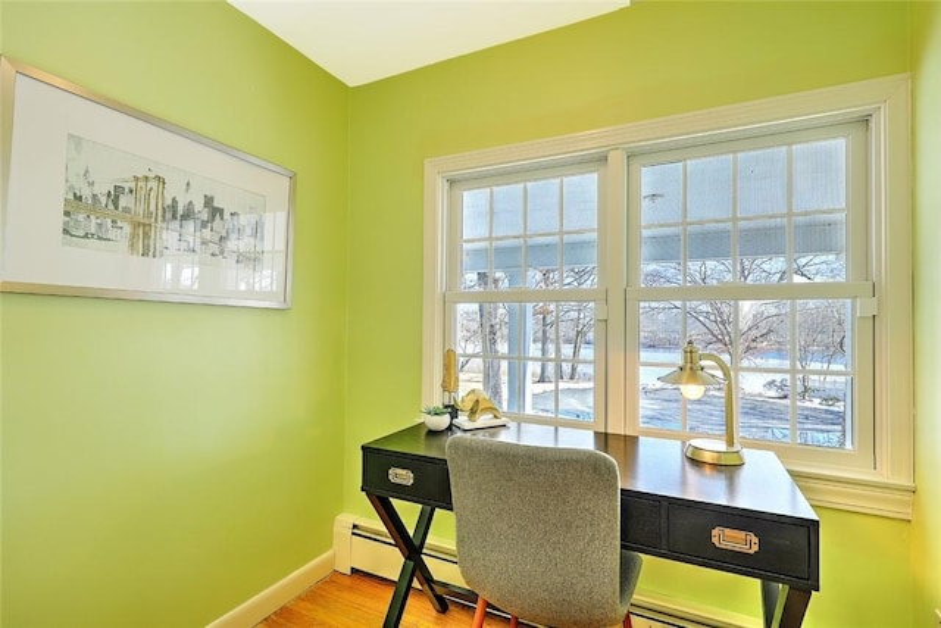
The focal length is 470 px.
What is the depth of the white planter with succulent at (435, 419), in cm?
180.5
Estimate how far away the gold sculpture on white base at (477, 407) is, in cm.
186.2
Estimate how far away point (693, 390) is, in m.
1.456
